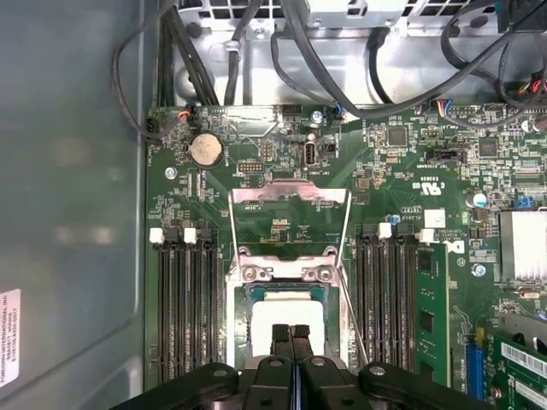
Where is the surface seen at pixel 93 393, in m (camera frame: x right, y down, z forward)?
(-0.085, 0.089, 0.161)

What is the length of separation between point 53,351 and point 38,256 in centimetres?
4.0

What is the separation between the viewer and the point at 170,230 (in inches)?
7.84

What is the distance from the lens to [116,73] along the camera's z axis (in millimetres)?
180

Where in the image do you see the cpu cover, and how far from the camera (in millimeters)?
[291, 195], 216 millimeters

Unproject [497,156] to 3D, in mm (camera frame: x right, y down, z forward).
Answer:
(145, -33, 215)

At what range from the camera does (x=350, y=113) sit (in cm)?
20.0

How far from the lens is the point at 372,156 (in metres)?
0.217

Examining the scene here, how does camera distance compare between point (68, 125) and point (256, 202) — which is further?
point (256, 202)

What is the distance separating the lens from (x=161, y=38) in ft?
0.777

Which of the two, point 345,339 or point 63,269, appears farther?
point 345,339

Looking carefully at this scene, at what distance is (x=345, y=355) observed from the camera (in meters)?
0.209

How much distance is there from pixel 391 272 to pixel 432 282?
2.7 centimetres

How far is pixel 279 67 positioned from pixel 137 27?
0.094 m

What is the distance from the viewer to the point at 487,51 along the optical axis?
19.8 centimetres

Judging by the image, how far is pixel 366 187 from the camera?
214 mm

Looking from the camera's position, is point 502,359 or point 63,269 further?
point 502,359

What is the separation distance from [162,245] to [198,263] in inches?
0.96
